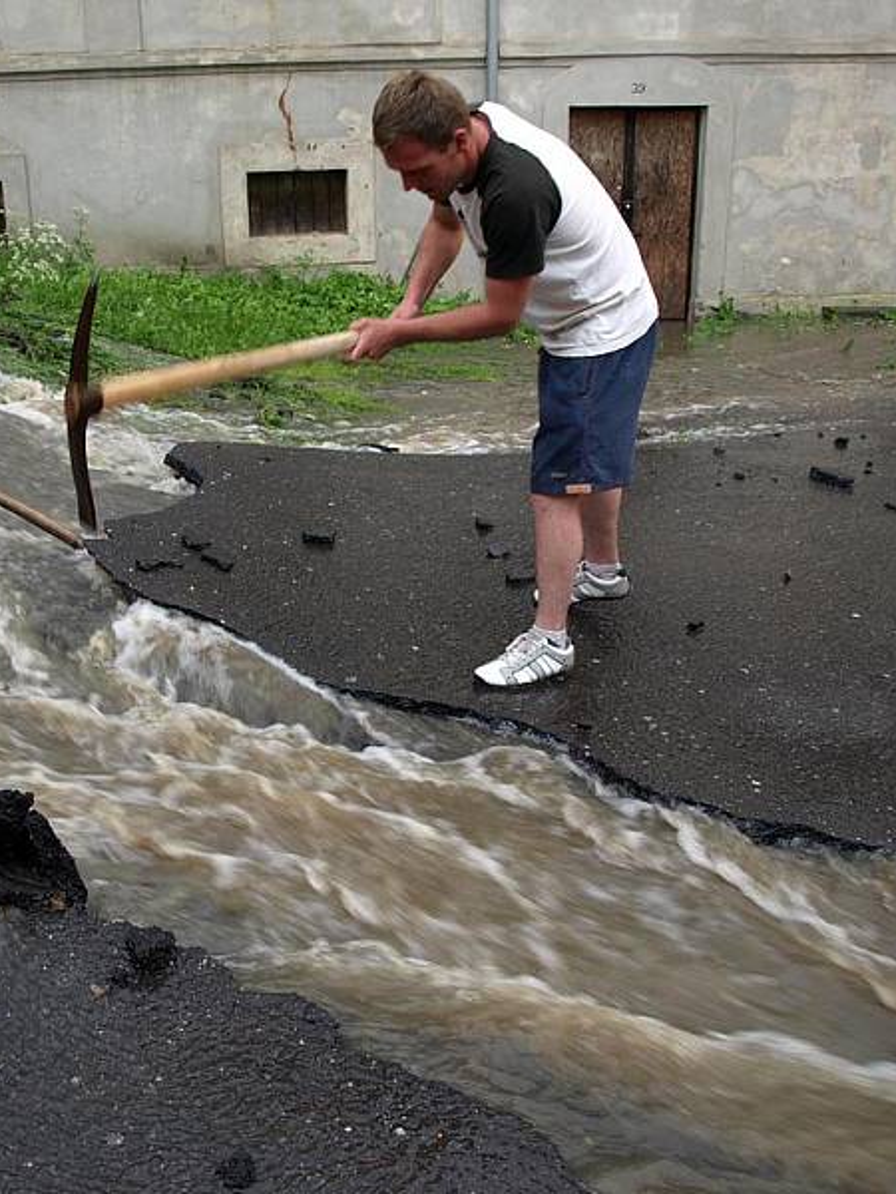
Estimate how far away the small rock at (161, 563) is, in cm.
535.5
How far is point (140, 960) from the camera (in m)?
2.81
